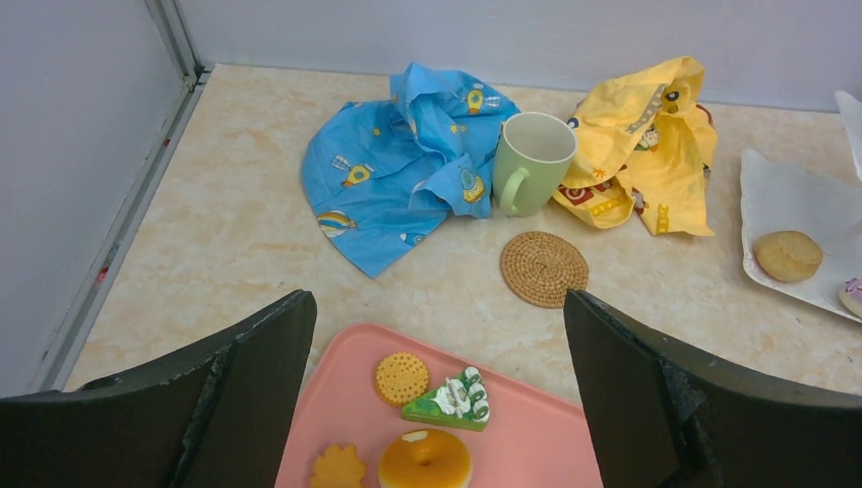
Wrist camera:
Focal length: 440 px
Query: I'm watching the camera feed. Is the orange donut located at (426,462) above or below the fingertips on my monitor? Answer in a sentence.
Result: In the camera image, the orange donut located at (426,462) is below the fingertips.
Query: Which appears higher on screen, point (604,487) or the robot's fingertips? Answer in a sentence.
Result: The robot's fingertips are higher in the picture.
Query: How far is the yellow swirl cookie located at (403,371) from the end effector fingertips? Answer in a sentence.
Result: The straight-line distance between the gripper tips and the yellow swirl cookie located at (403,371) is 26.4 cm.
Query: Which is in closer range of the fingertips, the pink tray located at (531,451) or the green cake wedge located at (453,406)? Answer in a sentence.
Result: Between the pink tray located at (531,451) and the green cake wedge located at (453,406), the end effector is closest to the green cake wedge.
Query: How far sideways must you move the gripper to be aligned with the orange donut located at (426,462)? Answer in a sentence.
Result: To be in line with the orange donut located at (426,462), the fingertips should slide 0.9 cm left.
